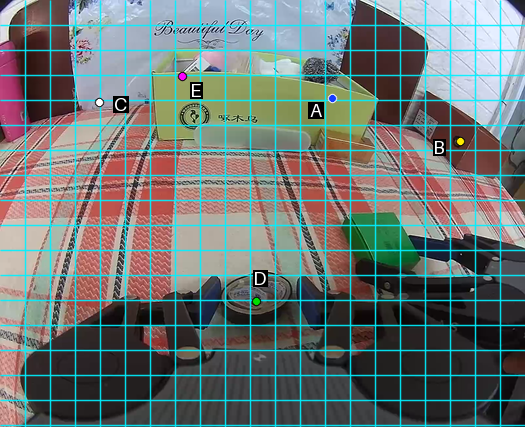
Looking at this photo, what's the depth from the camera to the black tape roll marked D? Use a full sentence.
The black tape roll marked D appears at a camera distance of 0.144 m.
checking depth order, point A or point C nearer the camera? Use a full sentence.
Of point A and point C, nearest the camera position is point A.
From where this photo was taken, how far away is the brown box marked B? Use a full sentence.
Measured from the camera, the brown box marked B is 0.367 m away.
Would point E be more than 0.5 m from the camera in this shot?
no
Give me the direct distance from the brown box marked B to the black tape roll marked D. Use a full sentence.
Going straight from the brown box marked B to the black tape roll marked D covers 0.532 m.
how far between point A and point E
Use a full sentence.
Going straight from point A to point E covers 0.176 m.
